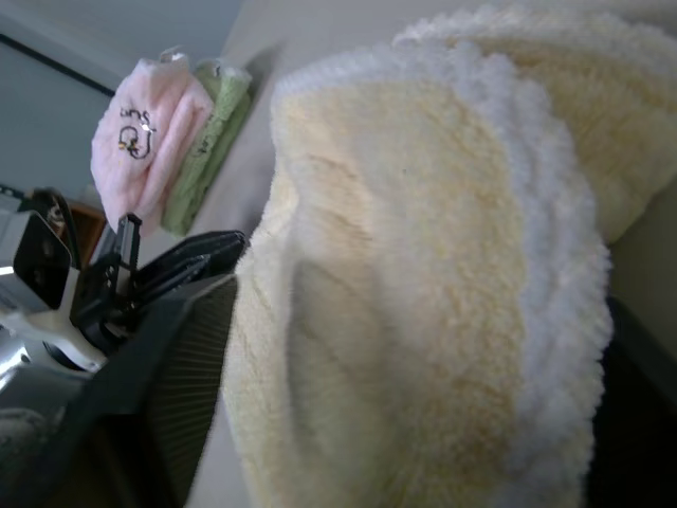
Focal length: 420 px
closer one? the surface at (415, 472) / the surface at (38, 264)
The surface at (415, 472).

What distance separates the surface at (427, 375) from the camera (cm)? Say it as you would aloud.
Seven centimetres.

I'm checking: the surface at (650, 204) further than 4.9 centimetres from the camera? Reply YES or NO.
YES.

Based on this photo, what's the distance between the surface at (157, 204) and the surface at (650, 204) (cm)? Say it as you would aloud.
Thirty-eight centimetres.

